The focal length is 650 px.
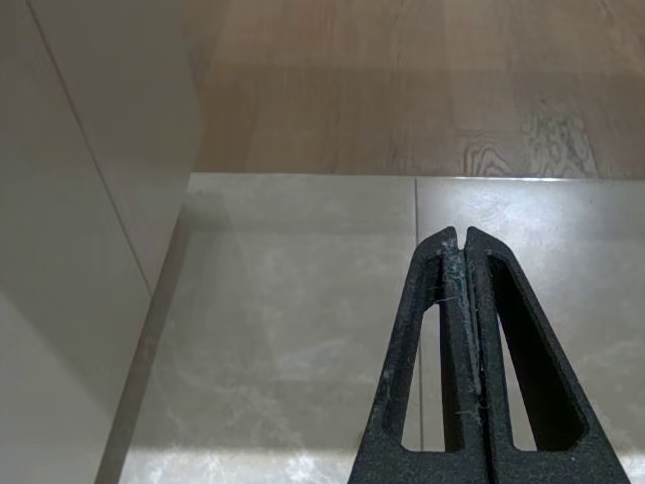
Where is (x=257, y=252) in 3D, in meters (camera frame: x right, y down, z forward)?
(-0.102, 0.018, 1.071)

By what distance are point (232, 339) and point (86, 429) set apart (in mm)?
287

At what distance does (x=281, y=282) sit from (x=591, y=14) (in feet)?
3.70

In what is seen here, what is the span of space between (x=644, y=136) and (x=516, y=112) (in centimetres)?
25.9

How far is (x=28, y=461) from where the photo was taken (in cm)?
58.8

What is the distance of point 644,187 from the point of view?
1143 millimetres

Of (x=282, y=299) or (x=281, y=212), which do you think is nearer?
(x=282, y=299)

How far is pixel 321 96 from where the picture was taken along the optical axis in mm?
1391

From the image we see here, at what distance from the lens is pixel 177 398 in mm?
892

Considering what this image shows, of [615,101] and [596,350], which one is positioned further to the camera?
[615,101]

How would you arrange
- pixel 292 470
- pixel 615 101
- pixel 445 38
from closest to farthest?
1. pixel 292 470
2. pixel 615 101
3. pixel 445 38

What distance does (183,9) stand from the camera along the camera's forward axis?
1675 millimetres

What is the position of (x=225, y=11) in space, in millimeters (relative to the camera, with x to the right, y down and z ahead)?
(-229, -555, 1664)

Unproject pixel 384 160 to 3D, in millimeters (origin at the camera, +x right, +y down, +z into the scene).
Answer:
(116, -151, 1230)

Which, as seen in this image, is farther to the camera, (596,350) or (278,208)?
(278,208)

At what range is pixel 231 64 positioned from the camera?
4.878ft

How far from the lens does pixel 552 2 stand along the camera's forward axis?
1652 millimetres

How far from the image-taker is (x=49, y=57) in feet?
2.05

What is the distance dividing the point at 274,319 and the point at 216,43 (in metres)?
0.82

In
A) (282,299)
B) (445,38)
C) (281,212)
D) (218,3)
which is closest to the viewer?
(282,299)

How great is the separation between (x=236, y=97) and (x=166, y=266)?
477 mm

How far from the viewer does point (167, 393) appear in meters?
0.90

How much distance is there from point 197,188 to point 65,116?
0.54 metres
